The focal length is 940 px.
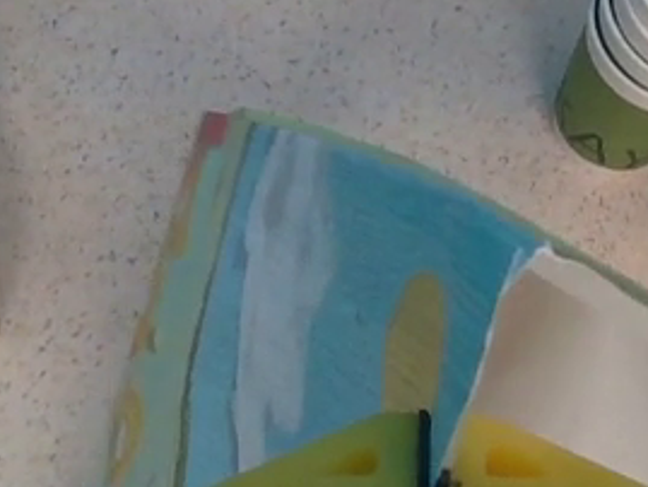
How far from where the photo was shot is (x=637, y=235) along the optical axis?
49.3 cm

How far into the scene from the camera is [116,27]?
514 millimetres

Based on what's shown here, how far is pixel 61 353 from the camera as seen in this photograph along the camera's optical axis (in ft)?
1.502

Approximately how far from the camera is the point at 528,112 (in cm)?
51.2

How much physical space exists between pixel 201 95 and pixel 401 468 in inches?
17.35

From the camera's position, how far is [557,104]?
49.2 centimetres

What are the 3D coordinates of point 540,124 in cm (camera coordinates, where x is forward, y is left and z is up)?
(51.0, -12.1, 6.6)

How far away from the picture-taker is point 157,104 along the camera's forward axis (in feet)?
1.641

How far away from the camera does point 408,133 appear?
503mm

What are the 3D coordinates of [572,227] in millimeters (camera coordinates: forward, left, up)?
(491, -132, 8)

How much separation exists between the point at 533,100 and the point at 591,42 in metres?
0.104

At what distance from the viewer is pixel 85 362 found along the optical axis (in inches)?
17.98

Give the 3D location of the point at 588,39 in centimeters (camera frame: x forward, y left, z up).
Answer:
(41.6, -12.2, 9.3)

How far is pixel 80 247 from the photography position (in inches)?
18.66
